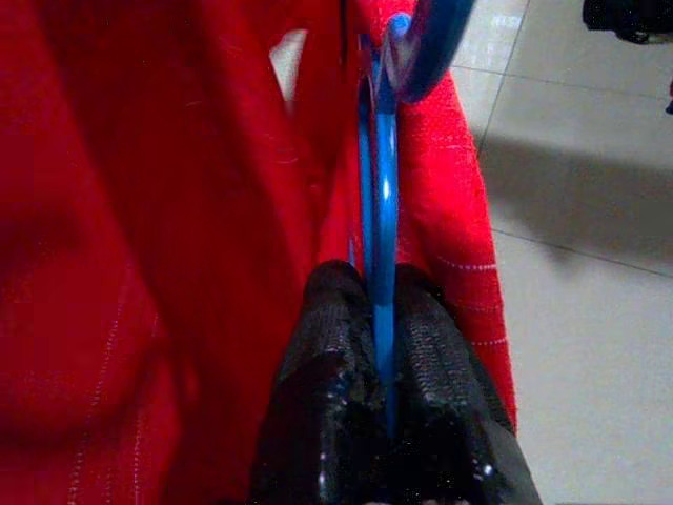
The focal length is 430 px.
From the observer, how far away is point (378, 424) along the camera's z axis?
0.202ft

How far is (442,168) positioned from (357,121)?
0.032 metres

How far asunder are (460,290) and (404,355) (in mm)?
27

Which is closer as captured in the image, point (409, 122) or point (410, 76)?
point (410, 76)

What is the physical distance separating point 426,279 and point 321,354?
0.116 ft

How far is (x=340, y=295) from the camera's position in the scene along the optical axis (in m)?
0.076

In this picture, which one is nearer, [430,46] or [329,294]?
[430,46]

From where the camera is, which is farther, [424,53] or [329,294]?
[329,294]

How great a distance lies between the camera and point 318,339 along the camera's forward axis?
6.6 centimetres

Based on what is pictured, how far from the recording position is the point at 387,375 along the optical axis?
7.0 centimetres

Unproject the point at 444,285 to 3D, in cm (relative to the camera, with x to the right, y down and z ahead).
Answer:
(2.3, 0.8, 9.1)

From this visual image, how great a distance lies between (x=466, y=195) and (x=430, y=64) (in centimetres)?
3.6

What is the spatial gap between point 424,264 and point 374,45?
0.048 m

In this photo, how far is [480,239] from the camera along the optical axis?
87mm

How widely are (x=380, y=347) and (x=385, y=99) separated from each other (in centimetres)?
4.2

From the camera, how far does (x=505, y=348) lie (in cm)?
8.9

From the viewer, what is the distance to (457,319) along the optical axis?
8.9 centimetres

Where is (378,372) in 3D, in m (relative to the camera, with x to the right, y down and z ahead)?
(0.007, 0.020, 0.070)

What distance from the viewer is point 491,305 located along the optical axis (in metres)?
0.088

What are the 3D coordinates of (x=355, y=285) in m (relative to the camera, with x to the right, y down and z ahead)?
(0.004, 0.007, 0.082)

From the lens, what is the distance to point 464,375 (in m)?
0.064
